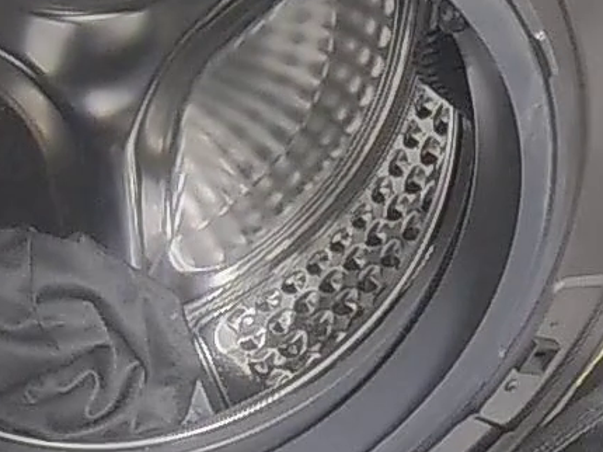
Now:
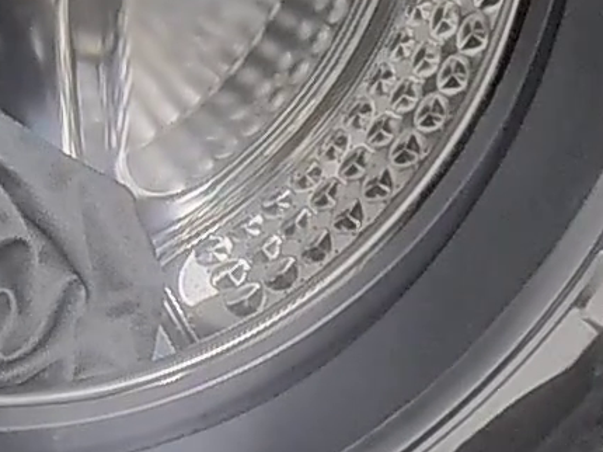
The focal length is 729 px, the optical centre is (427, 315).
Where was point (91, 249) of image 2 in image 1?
[150, 342]
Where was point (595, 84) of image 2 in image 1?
[477, 276]
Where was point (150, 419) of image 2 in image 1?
out of view
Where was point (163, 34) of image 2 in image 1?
[209, 157]
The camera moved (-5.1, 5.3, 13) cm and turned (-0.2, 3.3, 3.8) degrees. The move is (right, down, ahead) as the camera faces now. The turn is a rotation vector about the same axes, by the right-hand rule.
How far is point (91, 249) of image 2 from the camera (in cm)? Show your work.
Match in image 1: (150, 342)
Lens distortion: too large to triangulate
Depth by eye ≈ 28.0 cm
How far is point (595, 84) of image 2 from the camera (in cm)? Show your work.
Match in image 1: (477, 276)
Lens distortion: too large to triangulate
Depth by eye ≈ 22.5 cm
